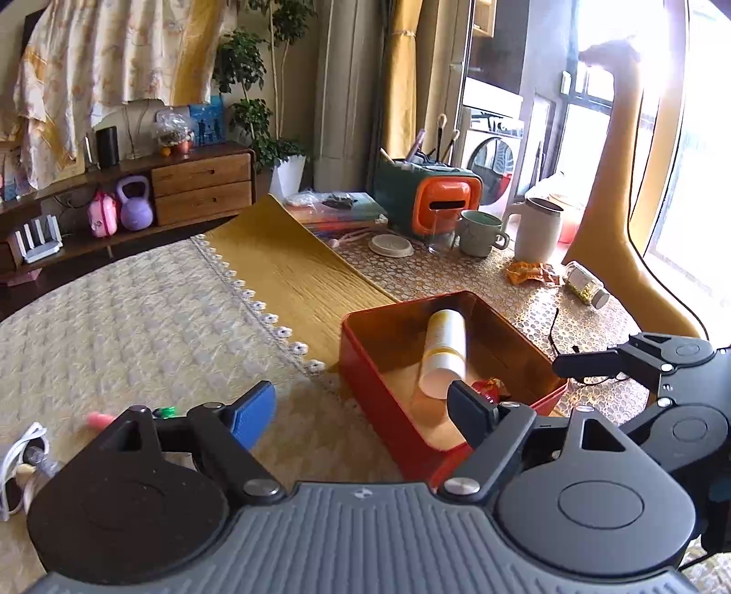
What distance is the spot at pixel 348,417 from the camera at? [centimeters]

It's 31.8 centimeters away.

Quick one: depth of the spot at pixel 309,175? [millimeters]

Close to 1853 millimeters.

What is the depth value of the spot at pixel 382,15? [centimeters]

It's about 127.2 centimeters away.

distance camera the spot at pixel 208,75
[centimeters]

126.0 centimeters.

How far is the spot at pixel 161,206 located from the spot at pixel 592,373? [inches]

It comes to 66.5 inches.

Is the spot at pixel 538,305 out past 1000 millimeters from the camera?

No

